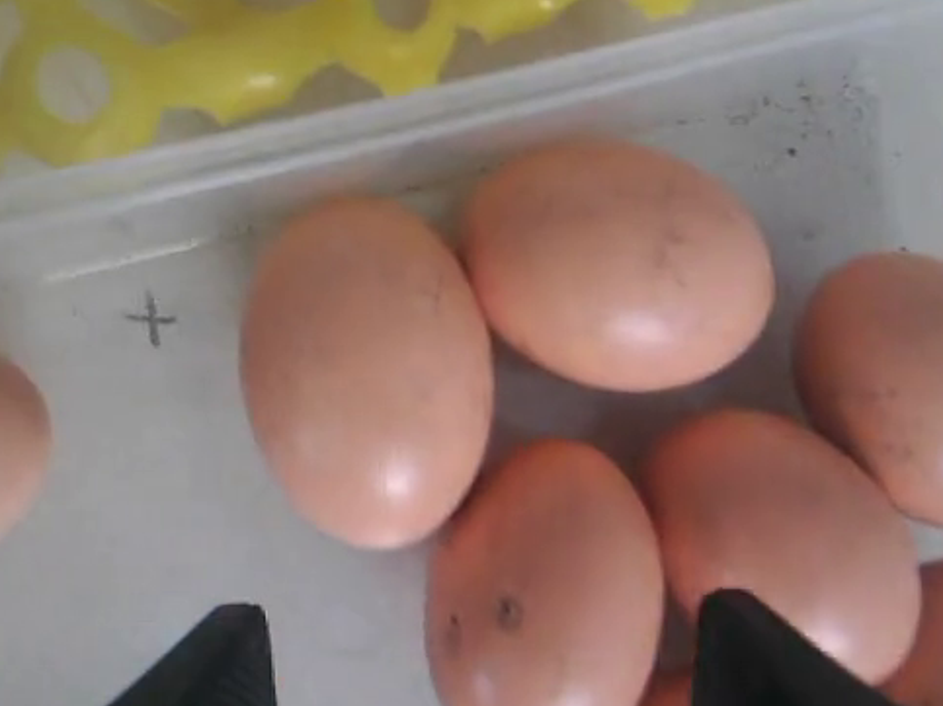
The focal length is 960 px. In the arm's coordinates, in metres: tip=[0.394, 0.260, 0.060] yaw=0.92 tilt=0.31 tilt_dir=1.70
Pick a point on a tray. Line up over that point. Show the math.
Tray: at (239, 51)
Going straight down, the gripper lands at: (419, 568)
Error right in the picture ≈ -0.028 m
Error up in the picture ≈ 0.082 m
Picture right, in the arm's axes = (cos(yaw), sin(yaw)) = (cos(0.92), sin(0.92)) = (0.606, 0.796)
Picture up, in the arm's axes = (-sin(yaw), cos(yaw)) = (-0.796, 0.606)
Move = error right · picture right + error up · picture up = -0.028 · (0.606, 0.796) + 0.082 · (-0.796, 0.606) = (-0.082, 0.027) m
Target = tip + move = (0.394, 0.260) + (-0.082, 0.027) = (0.312, 0.287) m
Length of the move = √((-0.082)² + 0.027²) = 0.086 m
Already lined up (within 0.02 m)? 0.086 ≥ 0.02, so no
